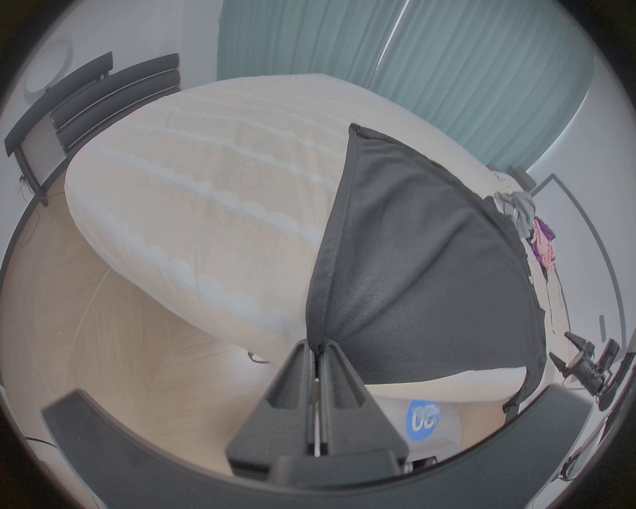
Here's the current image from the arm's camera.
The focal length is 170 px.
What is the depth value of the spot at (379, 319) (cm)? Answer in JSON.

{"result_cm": 12.6}

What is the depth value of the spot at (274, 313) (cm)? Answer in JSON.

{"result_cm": 11.5}

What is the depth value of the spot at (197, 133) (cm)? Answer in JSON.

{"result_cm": 17.8}

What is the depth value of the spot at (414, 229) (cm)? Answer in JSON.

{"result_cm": 17.4}

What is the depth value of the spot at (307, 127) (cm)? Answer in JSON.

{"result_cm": 25.2}

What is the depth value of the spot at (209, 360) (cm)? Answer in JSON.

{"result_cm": 38.7}

